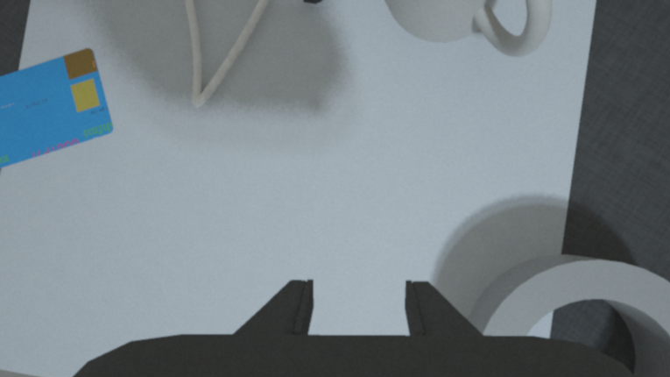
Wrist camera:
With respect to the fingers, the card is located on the left.
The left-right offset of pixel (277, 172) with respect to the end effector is 4.8 cm to the left.
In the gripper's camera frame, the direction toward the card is up.
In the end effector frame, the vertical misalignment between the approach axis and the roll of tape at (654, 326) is 4.8 cm down.
